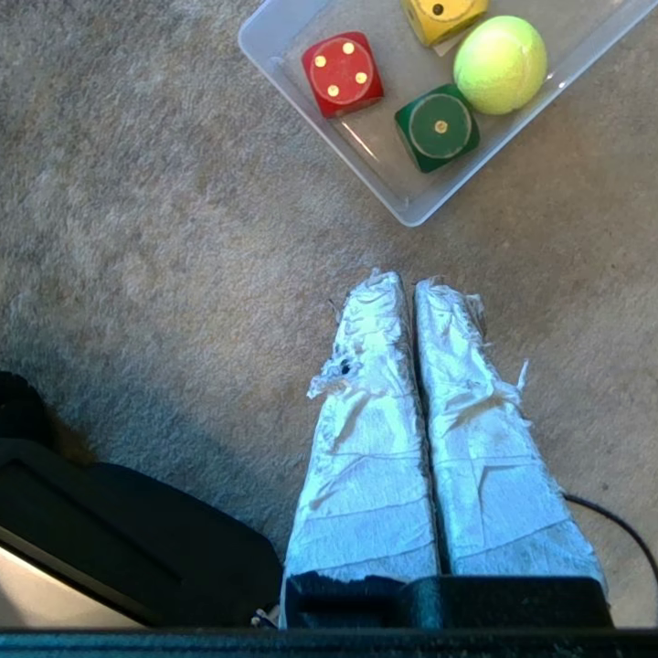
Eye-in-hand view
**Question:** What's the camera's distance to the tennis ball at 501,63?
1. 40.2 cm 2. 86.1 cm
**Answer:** 1. 40.2 cm

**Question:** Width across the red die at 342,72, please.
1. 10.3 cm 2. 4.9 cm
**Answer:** 2. 4.9 cm

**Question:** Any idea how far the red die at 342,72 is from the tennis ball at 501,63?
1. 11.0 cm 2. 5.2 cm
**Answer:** 1. 11.0 cm

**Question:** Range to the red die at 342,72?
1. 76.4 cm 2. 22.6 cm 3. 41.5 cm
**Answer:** 3. 41.5 cm

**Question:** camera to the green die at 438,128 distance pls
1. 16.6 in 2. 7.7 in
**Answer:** 1. 16.6 in

